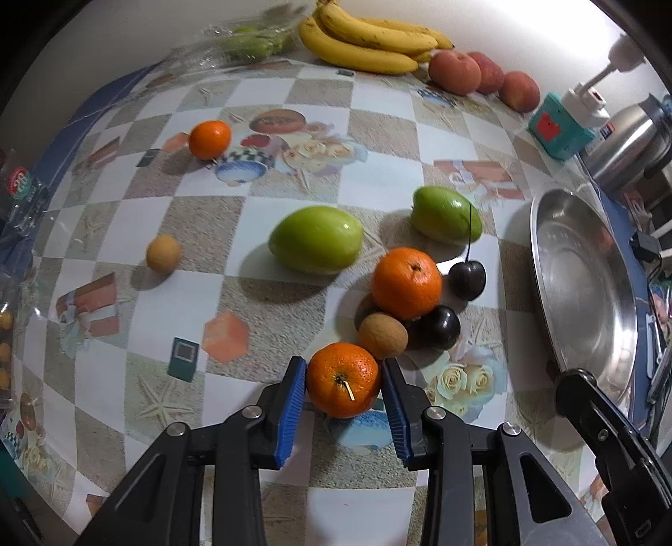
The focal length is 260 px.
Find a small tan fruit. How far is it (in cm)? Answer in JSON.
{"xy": [383, 336], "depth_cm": 12.7}
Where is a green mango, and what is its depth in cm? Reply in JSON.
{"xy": [316, 240], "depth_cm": 12.7}
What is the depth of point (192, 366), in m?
0.131
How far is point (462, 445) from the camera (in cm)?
6.1
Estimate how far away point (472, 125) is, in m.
0.220
